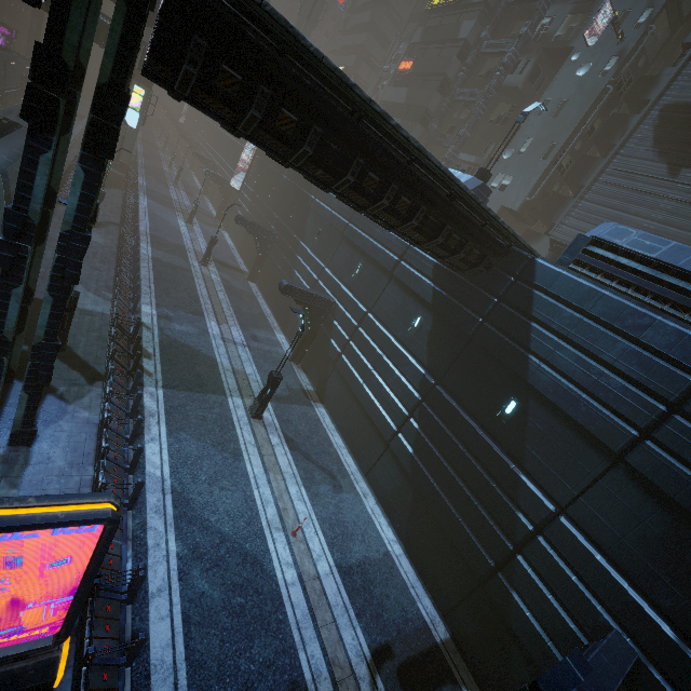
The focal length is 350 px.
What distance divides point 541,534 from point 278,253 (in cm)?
2549

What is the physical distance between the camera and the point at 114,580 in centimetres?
805

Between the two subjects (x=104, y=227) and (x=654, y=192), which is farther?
(x=104, y=227)

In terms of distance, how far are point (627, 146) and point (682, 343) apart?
1876cm

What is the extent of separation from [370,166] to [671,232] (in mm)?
18909

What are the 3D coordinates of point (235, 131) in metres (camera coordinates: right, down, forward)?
(-2.52, -4.93, 7.94)

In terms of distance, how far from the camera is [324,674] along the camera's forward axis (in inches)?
356

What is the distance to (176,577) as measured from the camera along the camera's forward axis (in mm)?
9125

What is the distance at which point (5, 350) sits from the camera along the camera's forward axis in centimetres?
822

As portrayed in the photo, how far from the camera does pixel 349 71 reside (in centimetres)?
5341

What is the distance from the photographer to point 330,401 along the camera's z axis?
64.8 feet

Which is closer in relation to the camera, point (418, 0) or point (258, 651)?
point (258, 651)

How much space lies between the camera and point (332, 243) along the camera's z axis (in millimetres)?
23188

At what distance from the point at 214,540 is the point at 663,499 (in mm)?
12303

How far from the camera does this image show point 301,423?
57.5ft

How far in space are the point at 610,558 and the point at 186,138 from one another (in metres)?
76.4

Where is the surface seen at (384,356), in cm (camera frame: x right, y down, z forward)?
(194, 56, 1703)

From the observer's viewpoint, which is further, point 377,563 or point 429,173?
point 377,563

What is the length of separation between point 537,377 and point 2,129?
934 inches

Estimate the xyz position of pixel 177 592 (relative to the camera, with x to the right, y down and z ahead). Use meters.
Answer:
(-4.31, 6.33, 8.86)

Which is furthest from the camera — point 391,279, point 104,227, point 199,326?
point 104,227

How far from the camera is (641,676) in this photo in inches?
326

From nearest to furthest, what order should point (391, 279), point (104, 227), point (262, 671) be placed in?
point (262, 671) → point (391, 279) → point (104, 227)
